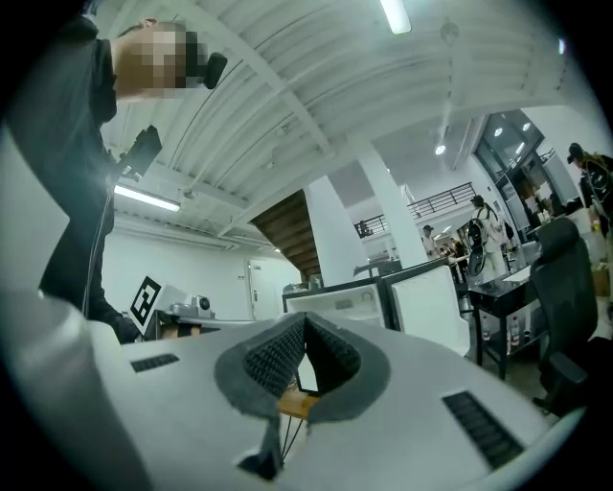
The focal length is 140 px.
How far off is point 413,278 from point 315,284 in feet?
4.275

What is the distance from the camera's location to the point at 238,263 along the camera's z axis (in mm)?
3832

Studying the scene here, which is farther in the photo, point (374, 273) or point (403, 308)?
point (374, 273)

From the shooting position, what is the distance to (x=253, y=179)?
2.121m

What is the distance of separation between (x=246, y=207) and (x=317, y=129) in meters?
1.779

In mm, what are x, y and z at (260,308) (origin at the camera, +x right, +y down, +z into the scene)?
(-1336, 1894, 3904)

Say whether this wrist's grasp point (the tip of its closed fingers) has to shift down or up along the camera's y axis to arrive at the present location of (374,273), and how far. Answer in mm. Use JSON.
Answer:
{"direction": "down", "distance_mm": 318}

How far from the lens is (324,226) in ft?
6.722

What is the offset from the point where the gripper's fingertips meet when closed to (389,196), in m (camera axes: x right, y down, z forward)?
(0.807, -0.506, 1.132)

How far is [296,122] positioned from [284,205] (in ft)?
4.741

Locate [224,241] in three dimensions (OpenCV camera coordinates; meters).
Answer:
(-1.943, -0.052, 3.193)

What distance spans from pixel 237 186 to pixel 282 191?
784mm

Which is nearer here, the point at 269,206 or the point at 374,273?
the point at 374,273

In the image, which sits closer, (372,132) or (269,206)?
(372,132)

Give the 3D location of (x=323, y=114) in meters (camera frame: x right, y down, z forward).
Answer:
(0.199, -1.475, 1.328)

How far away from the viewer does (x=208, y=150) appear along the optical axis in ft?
4.660

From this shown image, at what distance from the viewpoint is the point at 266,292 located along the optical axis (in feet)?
14.138

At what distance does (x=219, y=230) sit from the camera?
3.045 metres

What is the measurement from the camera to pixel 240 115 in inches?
45.49

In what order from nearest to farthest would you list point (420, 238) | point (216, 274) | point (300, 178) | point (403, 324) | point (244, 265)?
point (403, 324), point (420, 238), point (300, 178), point (216, 274), point (244, 265)

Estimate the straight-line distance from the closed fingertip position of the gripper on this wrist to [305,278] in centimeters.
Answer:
403.5

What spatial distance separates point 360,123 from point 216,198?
2319 mm

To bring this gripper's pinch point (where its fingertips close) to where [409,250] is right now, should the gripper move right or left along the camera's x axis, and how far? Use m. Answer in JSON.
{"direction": "right", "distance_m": 0.888}

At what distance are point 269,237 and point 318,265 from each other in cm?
140.3

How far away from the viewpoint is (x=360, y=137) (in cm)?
150.9

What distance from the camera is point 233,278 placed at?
11.731 feet

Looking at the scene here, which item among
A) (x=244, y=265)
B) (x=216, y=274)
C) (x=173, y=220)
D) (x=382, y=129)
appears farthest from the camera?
(x=244, y=265)
